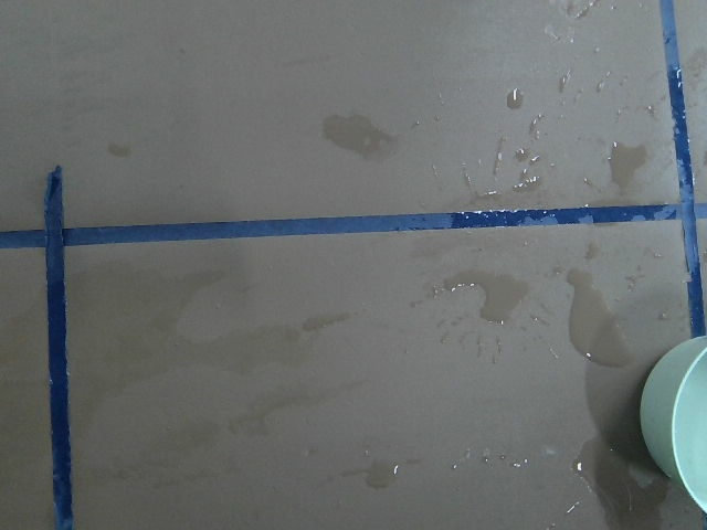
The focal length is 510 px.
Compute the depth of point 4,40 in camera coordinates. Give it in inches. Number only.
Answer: 11.7
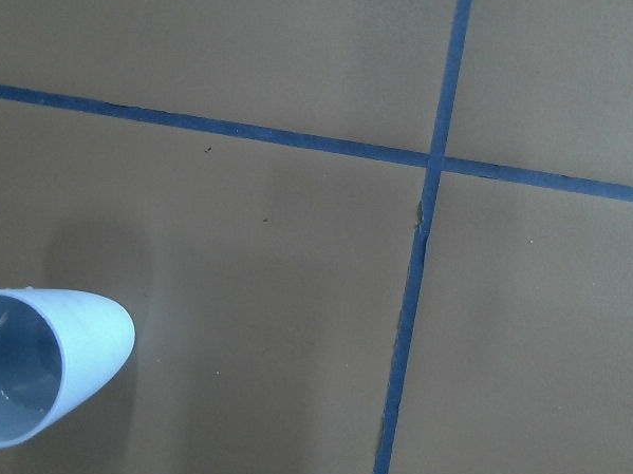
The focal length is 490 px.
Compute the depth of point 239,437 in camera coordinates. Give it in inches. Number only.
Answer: 13.5
